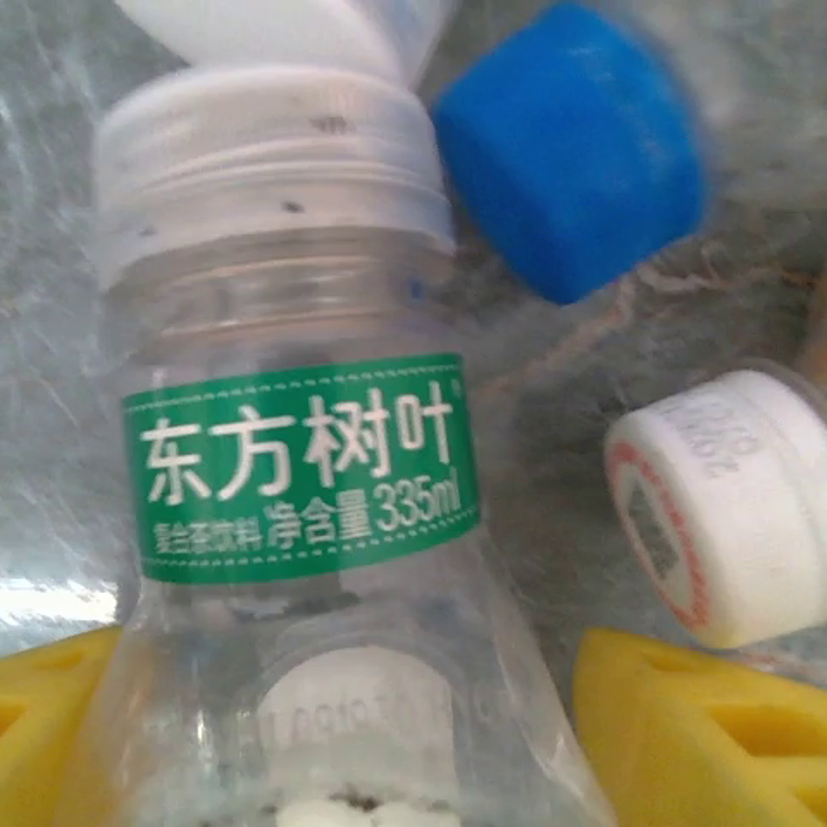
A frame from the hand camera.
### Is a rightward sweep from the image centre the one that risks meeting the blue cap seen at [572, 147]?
yes

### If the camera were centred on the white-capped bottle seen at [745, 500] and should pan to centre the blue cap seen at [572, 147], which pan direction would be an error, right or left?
right

